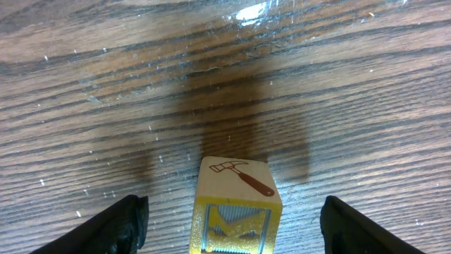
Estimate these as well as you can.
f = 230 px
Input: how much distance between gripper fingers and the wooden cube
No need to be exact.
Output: Around 2 centimeters.
